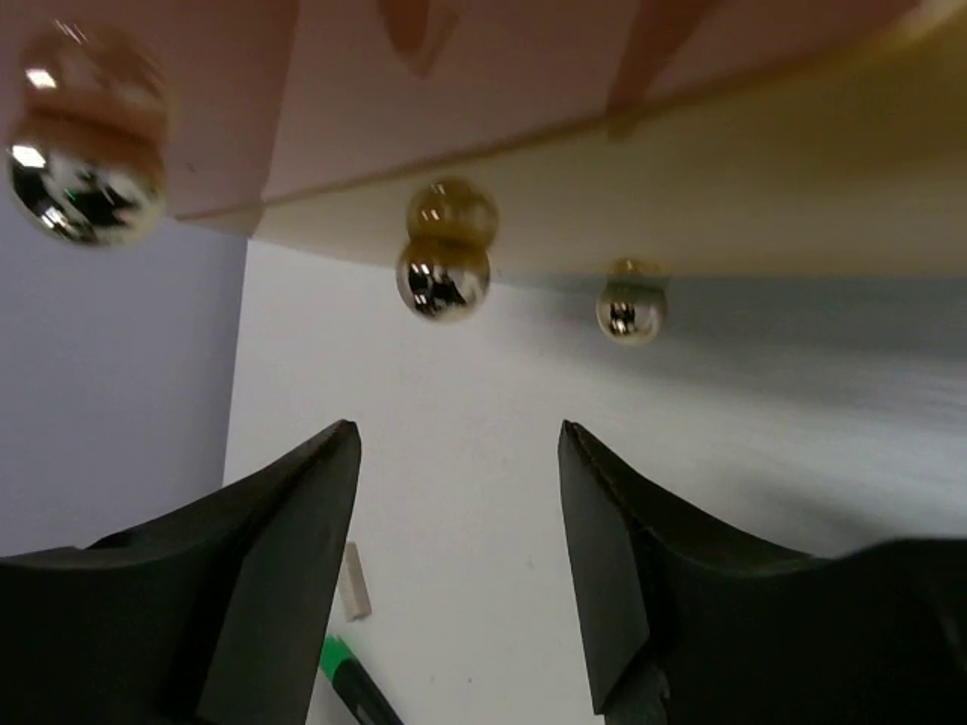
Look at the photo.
Input: Which would be closer to the fingertips, the shiny round knob @ 441,275 or the green highlighter?
Output: The shiny round knob.
